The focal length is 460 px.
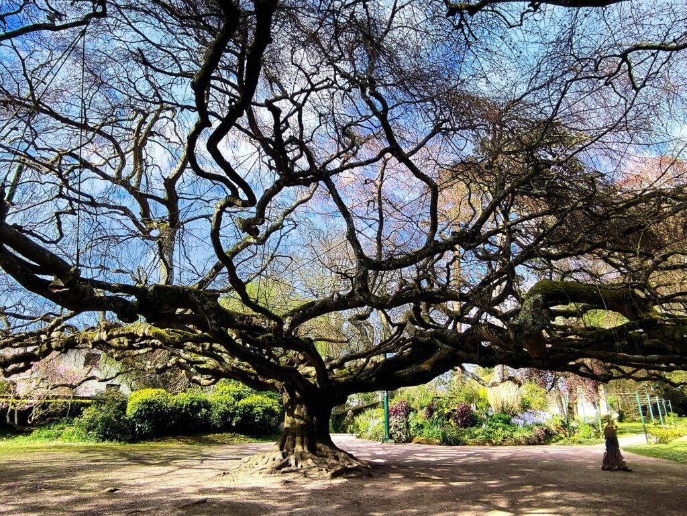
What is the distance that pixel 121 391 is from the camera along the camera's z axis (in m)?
18.2

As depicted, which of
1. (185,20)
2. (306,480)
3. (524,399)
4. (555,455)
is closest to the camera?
(185,20)

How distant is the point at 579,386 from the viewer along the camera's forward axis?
64.2 ft

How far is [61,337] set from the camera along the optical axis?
809cm

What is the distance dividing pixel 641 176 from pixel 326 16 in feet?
14.6

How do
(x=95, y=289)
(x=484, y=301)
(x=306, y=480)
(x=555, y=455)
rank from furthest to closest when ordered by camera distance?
1. (x=555, y=455)
2. (x=306, y=480)
3. (x=484, y=301)
4. (x=95, y=289)

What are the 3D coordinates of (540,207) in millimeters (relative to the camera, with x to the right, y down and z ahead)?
(2654, -678, 6207)

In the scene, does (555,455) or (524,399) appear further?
(524,399)

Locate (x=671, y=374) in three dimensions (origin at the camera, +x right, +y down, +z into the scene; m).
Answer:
(11.54, 4.08, 16.19)

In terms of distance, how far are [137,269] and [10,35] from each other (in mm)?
2844

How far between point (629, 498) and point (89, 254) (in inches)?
323

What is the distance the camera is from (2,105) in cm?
511

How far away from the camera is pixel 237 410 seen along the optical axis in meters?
18.1

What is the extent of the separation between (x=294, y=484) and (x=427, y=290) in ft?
13.3

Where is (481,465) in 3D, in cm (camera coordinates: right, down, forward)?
(326, 490, 1089)

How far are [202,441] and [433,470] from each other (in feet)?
31.7

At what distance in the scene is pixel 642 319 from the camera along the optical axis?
505 cm

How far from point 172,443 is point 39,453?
173 inches

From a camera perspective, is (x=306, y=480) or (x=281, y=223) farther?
(x=306, y=480)

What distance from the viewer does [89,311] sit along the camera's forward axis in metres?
5.21

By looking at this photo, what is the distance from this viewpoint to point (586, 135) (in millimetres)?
5195

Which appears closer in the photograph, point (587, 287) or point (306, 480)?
point (587, 287)

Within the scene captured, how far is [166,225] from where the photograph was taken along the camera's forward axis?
6.13 meters
